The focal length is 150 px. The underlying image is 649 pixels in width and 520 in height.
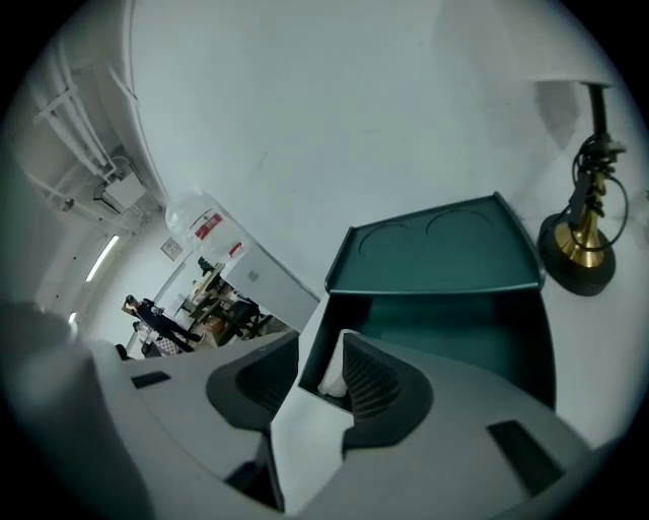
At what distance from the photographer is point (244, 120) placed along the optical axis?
28.4cm

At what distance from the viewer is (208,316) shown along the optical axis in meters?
1.151

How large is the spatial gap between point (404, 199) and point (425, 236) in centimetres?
10.8

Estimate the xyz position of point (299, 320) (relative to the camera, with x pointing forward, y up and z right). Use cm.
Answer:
(111.4, -49.9, -17.7)

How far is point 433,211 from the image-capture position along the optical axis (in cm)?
21.1

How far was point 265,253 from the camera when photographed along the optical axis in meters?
0.959

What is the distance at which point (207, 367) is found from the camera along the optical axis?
4.8 centimetres

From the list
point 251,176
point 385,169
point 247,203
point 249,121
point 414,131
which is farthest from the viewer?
point 247,203

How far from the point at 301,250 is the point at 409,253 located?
52.3 centimetres

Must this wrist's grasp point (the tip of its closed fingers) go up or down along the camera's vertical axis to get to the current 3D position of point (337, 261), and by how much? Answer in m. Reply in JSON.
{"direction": "up", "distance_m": 0.043}

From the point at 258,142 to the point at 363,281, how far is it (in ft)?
1.360

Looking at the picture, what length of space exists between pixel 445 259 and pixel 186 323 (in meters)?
6.609

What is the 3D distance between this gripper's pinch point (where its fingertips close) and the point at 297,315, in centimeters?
109.1

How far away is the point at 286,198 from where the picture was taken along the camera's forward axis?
44.8 centimetres

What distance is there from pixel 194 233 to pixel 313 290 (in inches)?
33.07

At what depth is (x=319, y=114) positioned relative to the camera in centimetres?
21.6

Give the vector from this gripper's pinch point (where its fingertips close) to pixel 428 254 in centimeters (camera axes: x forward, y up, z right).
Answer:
(6.5, 5.4, 14.1)

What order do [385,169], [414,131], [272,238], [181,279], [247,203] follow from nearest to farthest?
[414,131], [385,169], [247,203], [272,238], [181,279]

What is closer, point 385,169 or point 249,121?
point 385,169

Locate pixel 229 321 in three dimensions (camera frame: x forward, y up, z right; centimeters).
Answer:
(124.4, -62.1, -87.3)

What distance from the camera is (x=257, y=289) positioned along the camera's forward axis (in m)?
0.917

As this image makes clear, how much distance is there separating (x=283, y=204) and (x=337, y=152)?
0.270 meters

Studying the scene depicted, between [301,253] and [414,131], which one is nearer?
[414,131]

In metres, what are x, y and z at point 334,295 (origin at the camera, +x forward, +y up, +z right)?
(0.223, -0.059, 0.017)

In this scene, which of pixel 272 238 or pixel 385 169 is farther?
pixel 272 238

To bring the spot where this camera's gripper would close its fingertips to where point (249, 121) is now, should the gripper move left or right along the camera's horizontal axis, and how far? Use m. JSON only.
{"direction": "left", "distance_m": 0.171}

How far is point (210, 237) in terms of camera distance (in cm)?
77.4
